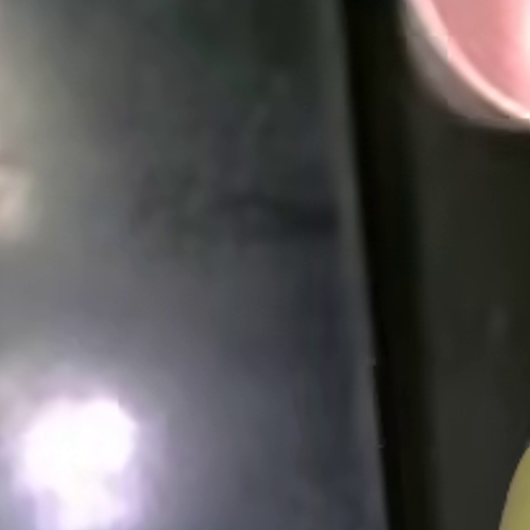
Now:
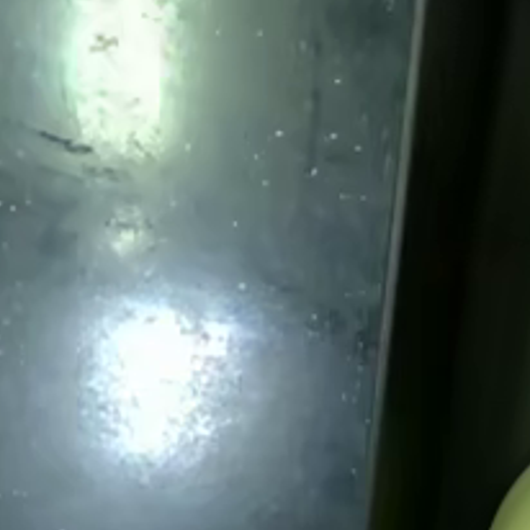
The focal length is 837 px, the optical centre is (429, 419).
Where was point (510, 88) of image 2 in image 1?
[366, 80]
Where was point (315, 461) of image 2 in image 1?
[301, 310]
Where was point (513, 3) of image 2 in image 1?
[358, 36]
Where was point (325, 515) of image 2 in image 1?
[313, 341]
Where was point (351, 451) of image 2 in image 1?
[320, 300]
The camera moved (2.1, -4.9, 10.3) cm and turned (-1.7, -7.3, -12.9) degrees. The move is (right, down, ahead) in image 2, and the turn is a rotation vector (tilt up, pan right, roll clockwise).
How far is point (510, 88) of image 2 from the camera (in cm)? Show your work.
Match in image 1: (366, 80)
Lens distortion: small
Corrected for the turn = (366, 80) rotated by (1.7, 7.3, 12.9) degrees = (553, 56)
Parallax in x = 553 − 510 = 43 px
Pixels from centre = 553 − 429 = 124 px
Depth = (focal length × move right − pixels from centre × move ahead) / parallax = (837 × 2.1 − 124 × 10.3) / 43 = (1757.7 − 1277.2) / 43 = 480.5 / 43 = 11.2 cm
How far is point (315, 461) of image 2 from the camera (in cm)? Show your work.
Match in image 1: (301, 310)
Lens distortion: small
Corrected for the turn = (301, 310) rotated by (1.7, 7.3, 12.9) degrees = (438, 272)
Parallax in y = 272 − 461 = -189 px
Pixels from centre = 272 − 419 = -147 px
Depth = (focal length × move down − pixels from centre × move ahead) / parallax = (837 × (-4.9) − (-147) × 10.3) / (-189) = (-4101.3 − (-1514.1)) / (-189) = -2587.2 / (-189) = 13.7 cm
